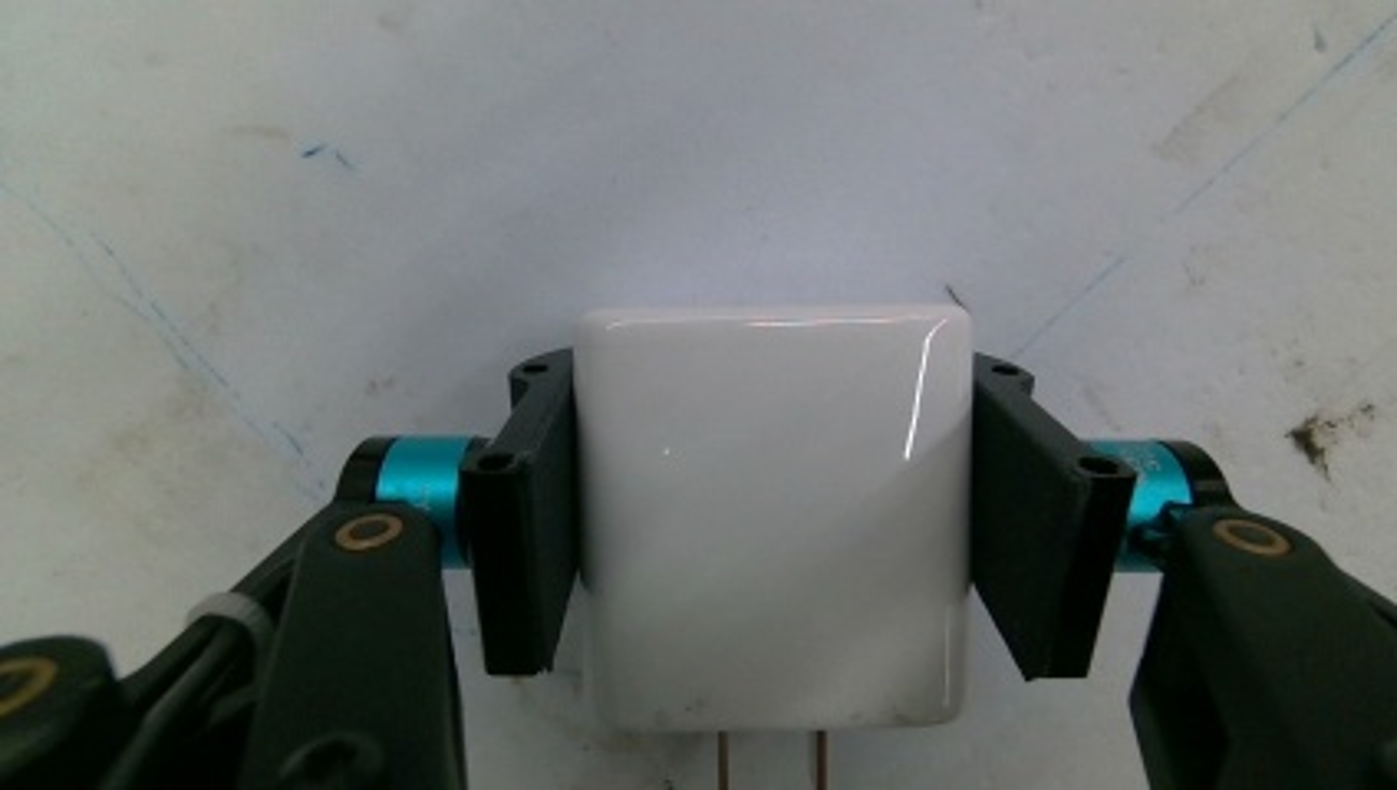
Q1. is the glossy white charger block near 766,544 thinner than 2cm across
A1. No.

Q2. What depth would a depth sensor at the camera report for the glossy white charger block near 766,544?
A2. 7.3cm.

